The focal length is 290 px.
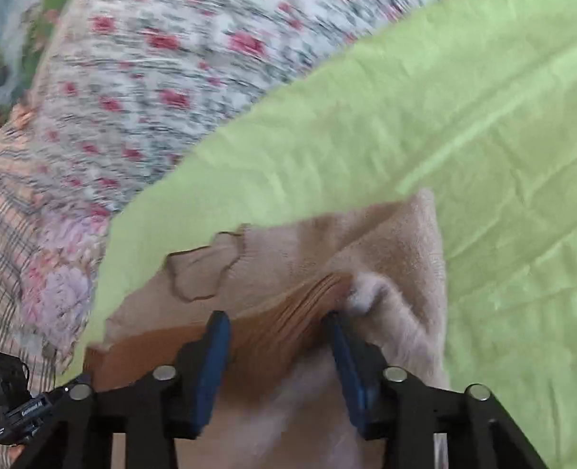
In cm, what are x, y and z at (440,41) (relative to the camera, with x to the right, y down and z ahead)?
(16.7, -21.2, 23.7)

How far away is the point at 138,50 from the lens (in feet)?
1.065

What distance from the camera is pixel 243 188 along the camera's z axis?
347mm

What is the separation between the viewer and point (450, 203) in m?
0.173

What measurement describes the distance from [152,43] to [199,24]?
0.255 ft

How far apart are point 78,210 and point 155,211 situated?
343 millimetres

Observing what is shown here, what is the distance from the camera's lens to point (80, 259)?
0.581 meters

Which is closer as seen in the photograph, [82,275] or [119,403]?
[119,403]

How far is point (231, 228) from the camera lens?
13.18 inches

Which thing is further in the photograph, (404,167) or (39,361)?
(39,361)

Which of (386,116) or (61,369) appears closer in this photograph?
(386,116)

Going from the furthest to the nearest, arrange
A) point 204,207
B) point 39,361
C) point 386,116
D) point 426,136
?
point 39,361, point 204,207, point 386,116, point 426,136

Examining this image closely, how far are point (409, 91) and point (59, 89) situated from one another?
56.8cm

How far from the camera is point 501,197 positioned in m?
0.146

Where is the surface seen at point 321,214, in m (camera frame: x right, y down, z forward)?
(0.029, -0.017, 0.255)

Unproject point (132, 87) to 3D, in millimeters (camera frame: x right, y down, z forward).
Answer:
(-241, -233, 369)

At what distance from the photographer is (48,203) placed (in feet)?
1.973

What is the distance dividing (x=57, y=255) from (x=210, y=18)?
0.635 metres

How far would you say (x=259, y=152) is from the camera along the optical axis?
13.76 inches

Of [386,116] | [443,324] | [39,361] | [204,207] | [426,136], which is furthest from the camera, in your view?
[39,361]

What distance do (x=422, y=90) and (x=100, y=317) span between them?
25.51 inches

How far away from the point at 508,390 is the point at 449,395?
6.5 centimetres

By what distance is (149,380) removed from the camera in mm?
70
